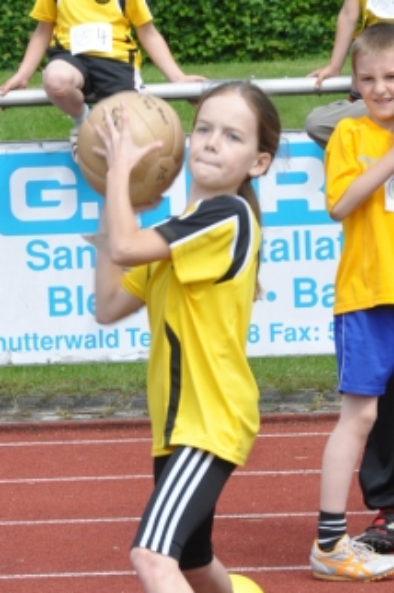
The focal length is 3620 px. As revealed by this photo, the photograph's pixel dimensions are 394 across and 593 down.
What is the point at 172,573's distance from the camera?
9737mm

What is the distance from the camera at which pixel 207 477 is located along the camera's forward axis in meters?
9.89

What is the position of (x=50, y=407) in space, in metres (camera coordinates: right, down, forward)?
(-0.92, 0.70, 22.80)

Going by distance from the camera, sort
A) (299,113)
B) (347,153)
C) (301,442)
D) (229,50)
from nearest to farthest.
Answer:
(347,153) < (301,442) < (299,113) < (229,50)

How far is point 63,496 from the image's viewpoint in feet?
58.2

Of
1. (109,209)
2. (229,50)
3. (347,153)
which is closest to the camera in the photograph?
(109,209)

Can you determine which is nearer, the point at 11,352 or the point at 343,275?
the point at 343,275

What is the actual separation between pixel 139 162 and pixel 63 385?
48.1 feet

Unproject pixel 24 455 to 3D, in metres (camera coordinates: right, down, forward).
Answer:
(-0.95, 0.88, 19.89)

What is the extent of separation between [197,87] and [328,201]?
6.33 meters

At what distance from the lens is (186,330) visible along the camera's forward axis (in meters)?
10.0

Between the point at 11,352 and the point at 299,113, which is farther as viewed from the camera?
the point at 299,113

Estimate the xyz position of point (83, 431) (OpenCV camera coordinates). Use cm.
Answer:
(-67, 80, 2124)

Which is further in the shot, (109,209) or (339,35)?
(339,35)

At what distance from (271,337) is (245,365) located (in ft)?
35.5

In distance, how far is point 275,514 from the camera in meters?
16.7

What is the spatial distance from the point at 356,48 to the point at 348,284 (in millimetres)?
920

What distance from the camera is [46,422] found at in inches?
851

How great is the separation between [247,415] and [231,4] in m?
33.5

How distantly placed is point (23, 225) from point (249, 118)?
1090 centimetres

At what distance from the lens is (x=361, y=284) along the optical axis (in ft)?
44.7

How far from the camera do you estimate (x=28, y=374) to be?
2526cm

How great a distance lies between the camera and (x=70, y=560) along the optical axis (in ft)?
49.5
